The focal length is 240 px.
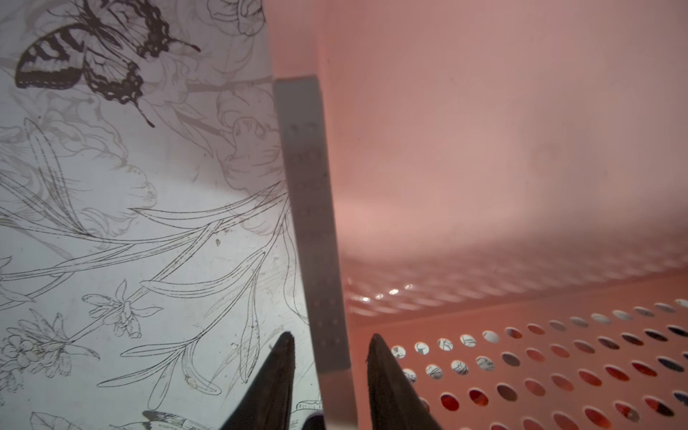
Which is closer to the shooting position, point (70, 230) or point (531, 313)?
point (70, 230)

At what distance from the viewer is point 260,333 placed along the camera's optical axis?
16.6 cm

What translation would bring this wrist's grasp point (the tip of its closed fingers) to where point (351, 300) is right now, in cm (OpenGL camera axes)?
(1.3, -0.5, -6.5)

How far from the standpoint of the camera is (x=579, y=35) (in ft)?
0.434

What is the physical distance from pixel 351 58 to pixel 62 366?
259mm

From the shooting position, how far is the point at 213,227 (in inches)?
5.75

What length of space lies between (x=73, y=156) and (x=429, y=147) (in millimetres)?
199

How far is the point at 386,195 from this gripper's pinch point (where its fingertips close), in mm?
85

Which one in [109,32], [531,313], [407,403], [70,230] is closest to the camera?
[407,403]

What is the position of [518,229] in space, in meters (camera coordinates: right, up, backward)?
(0.123, -0.012, -0.158)

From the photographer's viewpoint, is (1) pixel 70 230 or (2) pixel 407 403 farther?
(1) pixel 70 230

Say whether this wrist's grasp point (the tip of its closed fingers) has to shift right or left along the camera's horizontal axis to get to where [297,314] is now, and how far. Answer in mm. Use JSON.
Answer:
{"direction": "left", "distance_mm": 24}

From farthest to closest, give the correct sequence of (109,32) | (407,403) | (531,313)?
(531,313) > (109,32) > (407,403)

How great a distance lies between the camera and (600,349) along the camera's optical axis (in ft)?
0.431

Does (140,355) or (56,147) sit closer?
(56,147)

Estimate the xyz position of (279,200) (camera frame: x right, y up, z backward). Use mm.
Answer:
(-32, 6, -146)

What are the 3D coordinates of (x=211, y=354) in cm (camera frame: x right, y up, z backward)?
(-8.3, -9.3, -16.7)

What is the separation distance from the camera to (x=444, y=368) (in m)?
0.129

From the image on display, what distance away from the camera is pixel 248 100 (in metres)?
0.132

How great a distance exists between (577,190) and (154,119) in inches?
10.11

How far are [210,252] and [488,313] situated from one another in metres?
0.188

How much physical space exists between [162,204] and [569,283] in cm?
27.5

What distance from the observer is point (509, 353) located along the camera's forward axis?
136mm

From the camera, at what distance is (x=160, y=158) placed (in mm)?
135

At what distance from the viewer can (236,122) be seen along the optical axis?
0.134 meters

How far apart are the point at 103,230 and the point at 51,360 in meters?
0.098

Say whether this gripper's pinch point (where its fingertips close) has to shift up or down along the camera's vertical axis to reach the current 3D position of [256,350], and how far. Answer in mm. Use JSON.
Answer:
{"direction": "down", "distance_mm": 41}
